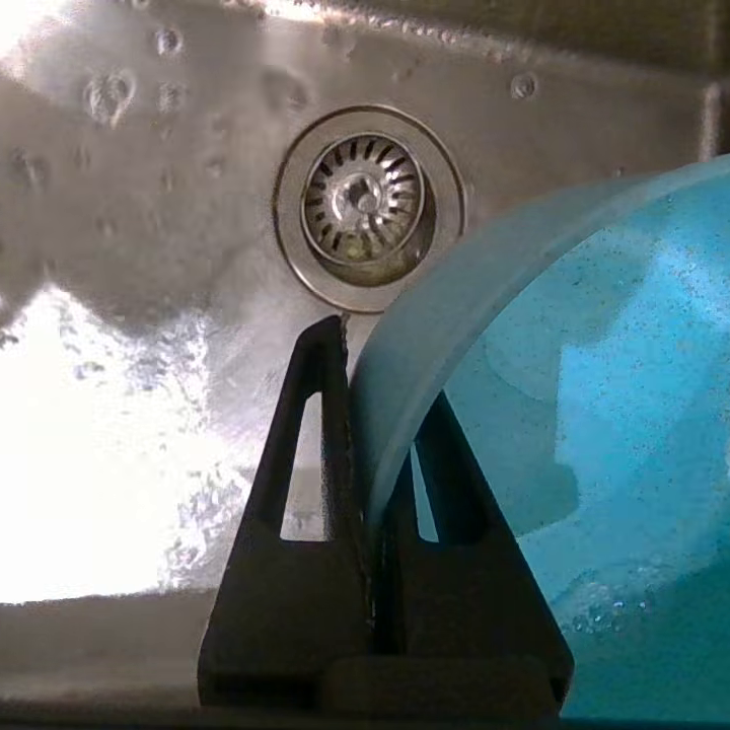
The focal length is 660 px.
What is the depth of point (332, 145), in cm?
36.2
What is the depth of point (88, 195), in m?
0.331
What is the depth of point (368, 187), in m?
0.370
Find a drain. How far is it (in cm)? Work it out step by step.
Location: (370, 191)
Edges: (294, 269), (431, 136)
Size in pixels = √((431 - 294)² + (269 - 136)²) = 191 px
Actual size ≈ 11.1 cm
Distance from the camera = focal length · actual size / size in pixels = 660 · 11.1 / 191 = 38.4 cm
